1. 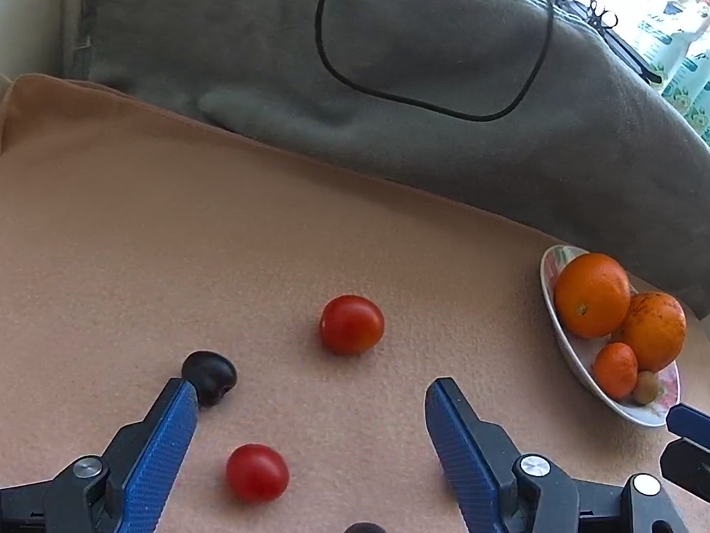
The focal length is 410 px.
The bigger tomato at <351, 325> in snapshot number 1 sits 202 mm from the camera.
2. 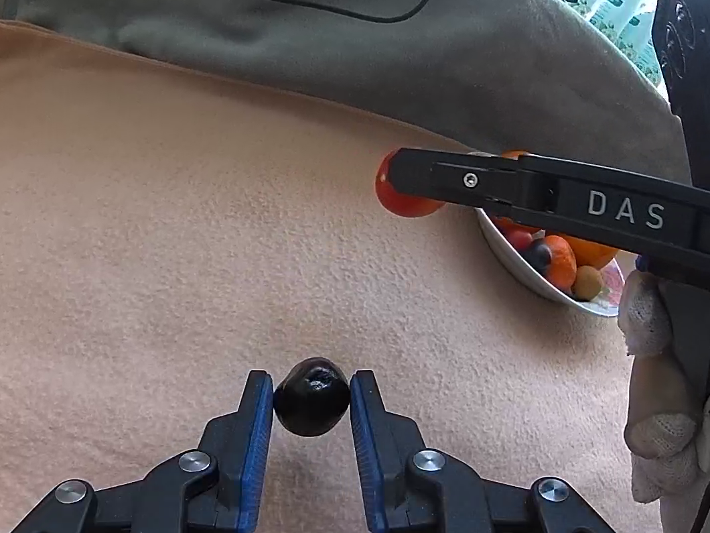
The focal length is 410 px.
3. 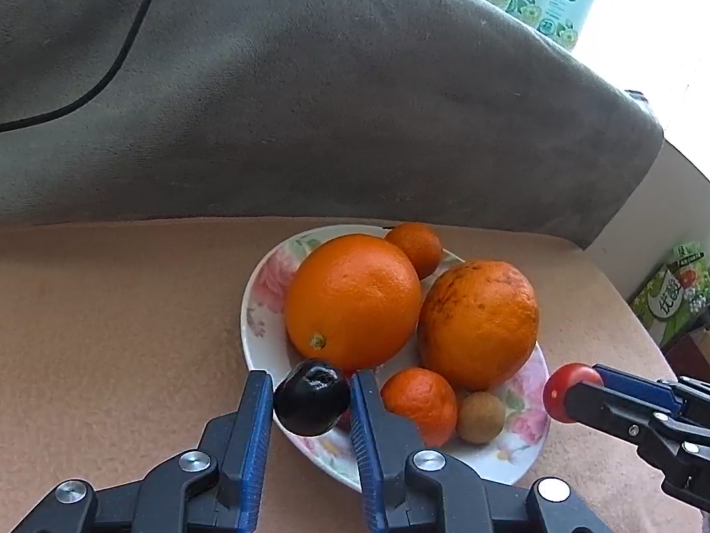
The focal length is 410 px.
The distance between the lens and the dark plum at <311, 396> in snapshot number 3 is 111 mm.
